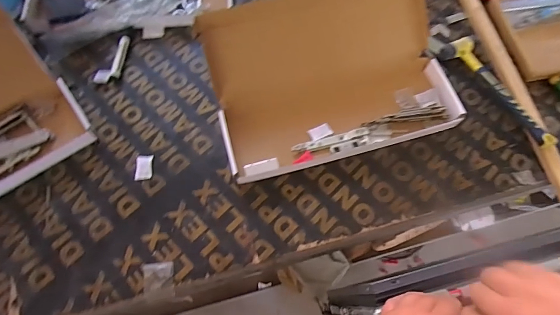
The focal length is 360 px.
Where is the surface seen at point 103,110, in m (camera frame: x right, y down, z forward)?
(-0.334, -0.090, 0.673)

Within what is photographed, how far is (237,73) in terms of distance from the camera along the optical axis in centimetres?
59.6

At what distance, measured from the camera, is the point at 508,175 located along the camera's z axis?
24.05 inches

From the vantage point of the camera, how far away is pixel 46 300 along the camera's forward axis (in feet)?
1.782

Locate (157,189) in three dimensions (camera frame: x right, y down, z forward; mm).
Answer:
(-207, 54, 600)

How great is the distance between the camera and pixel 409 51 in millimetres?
659

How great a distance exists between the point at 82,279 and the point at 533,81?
87.1cm

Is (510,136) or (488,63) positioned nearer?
(510,136)

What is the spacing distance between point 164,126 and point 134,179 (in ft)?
0.359

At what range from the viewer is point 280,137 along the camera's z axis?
0.613 metres

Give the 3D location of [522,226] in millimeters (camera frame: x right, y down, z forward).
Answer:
(889, 251, 1308)

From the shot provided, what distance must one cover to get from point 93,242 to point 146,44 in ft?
1.315

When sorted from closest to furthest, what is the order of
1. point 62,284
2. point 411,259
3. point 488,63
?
point 62,284 → point 488,63 → point 411,259

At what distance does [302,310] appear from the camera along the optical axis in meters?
1.281

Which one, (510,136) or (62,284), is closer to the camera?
(62,284)

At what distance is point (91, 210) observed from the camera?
59.0 cm

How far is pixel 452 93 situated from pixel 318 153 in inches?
10.44

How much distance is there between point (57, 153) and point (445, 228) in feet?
3.760

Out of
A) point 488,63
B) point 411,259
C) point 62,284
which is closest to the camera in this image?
point 62,284

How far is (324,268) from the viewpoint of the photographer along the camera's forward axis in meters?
1.130

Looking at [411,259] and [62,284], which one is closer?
[62,284]

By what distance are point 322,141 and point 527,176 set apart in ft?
1.167

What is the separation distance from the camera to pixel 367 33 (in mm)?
639
